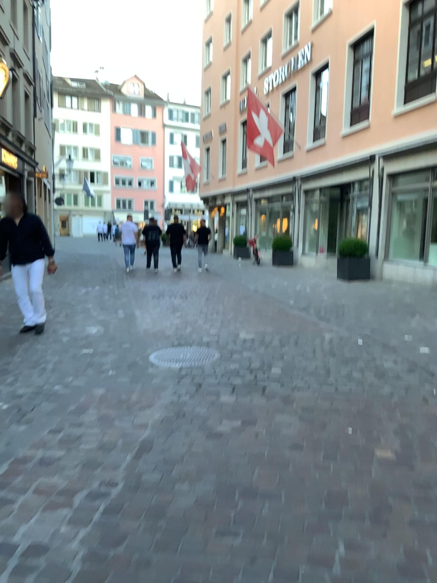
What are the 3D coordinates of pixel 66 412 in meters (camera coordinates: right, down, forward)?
(-1.05, 0.88, 3.35)

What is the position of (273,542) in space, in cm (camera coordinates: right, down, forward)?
(22, 103, 195)

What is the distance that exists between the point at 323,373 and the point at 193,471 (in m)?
2.22

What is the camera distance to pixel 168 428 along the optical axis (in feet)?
10.1

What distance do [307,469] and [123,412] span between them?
1382 mm

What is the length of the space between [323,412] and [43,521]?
2033 millimetres

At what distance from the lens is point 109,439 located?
2.91m

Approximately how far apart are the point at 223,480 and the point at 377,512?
0.74m

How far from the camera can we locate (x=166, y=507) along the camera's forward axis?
2.18 m

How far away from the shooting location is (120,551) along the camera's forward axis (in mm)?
1875

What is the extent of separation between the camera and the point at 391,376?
441 centimetres

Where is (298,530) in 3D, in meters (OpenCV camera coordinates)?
(0.34, 1.03, 2.03)

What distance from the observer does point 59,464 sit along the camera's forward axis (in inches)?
102

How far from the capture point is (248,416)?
3.31 meters

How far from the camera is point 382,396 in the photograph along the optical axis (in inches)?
151

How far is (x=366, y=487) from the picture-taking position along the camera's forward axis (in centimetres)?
240
